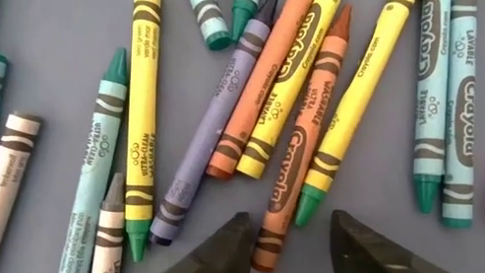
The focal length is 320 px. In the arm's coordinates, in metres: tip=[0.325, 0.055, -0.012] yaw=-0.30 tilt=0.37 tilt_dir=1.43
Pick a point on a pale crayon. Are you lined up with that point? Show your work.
Pale crayon: at (19, 139)
Where the gripper would land: (293, 229)
Offset right in the image ≈ -0.091 m
Offset up in the image ≈ 0.030 m
Image right, in the arm's axes = (cos(yaw), sin(yaw)) = (cos(-0.30), sin(-0.30)) = (0.955, -0.296)
Image up, in the arm's axes = (-sin(yaw), cos(yaw)) = (0.296, 0.955)
Move = offset right × image right + offset up × image up = -0.091 × (0.955, -0.296) + 0.030 × (0.296, 0.955) = (-0.078, 0.056) m
New position = tip + move = (0.325, 0.055) + (-0.078, 0.056) = (0.247, 0.111) m
Distance to move = √((-0.078)² + 0.056²) = 0.096 m
Lined up (within 0.02 m)? 0.096 ≥ 0.02, so no
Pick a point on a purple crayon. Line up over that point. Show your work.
Purple crayon: at (176, 202)
Where the gripper would land: (293, 229)
Offset right in the image ≈ -0.038 m
Offset up in the image ≈ 0.009 m
Image right, in the arm's axes = (cos(yaw), sin(yaw)) = (cos(-0.30), sin(-0.30)) = (0.955, -0.296)
Image up, in the arm's axes = (-sin(yaw), cos(yaw)) = (0.296, 0.955)
Move = offset right × image right + offset up × image up = -0.038 × (0.955, -0.296) + 0.009 × (0.296, 0.955) = (-0.034, 0.020) m
New position = tip + move = (0.325, 0.055) + (-0.034, 0.020) = (0.291, 0.075) m
Distance to move = √((-0.034)² + 0.020²) = 0.039 m
Lined up already (within 0.02 m)? 0.039 ≥ 0.02, so no
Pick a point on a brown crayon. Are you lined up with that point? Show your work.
Brown crayon: at (294, 168)
Where the gripper would land: (293, 229)
Offset right in the image ≈ 0.000 m
Offset up in the image ≈ 0.021 m
Image right, in the arm's axes = (cos(yaw), sin(yaw)) = (cos(-0.30), sin(-0.30)) = (0.955, -0.296)
Image up, in the arm's axes = (-sin(yaw), cos(yaw)) = (0.296, 0.955)
Move = offset right × image right + offset up × image up = 0.000 × (0.955, -0.296) + 0.021 × (0.296, 0.955) = (0.006, 0.020) m
New position = tip + move = (0.325, 0.055) + (0.006, 0.020) = (0.331, 0.075) m
Distance to move = √(0.006² + 0.020²) = 0.021 m
Lined up (within 0.02 m)? 0.021 ≥ 0.02, so no
